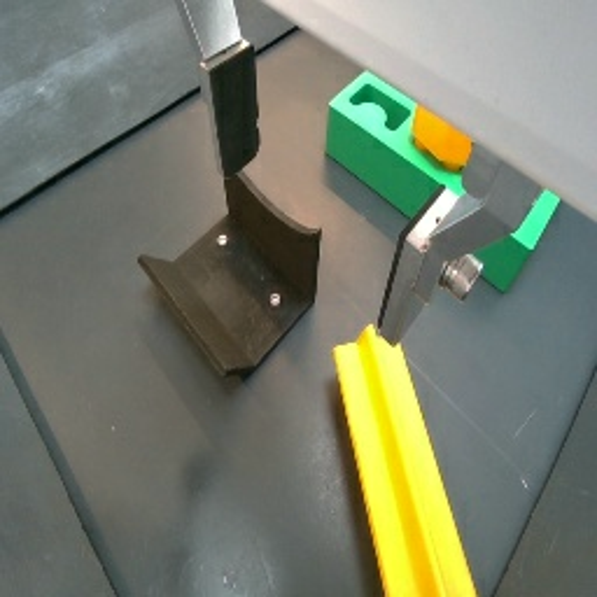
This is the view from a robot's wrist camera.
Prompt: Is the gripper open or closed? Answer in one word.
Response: Open

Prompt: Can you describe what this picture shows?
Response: A gripper's two metal fingers reach over a dark grey surface holding a black cradle-like part, a long yellow bar and a green block with cutouts.

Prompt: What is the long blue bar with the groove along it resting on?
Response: The long grooved bar is yellow, not blue, and it appears to be over a dark grey surface.

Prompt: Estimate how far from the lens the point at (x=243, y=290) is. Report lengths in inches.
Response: 13.4

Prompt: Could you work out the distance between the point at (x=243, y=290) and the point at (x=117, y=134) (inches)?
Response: 9.3

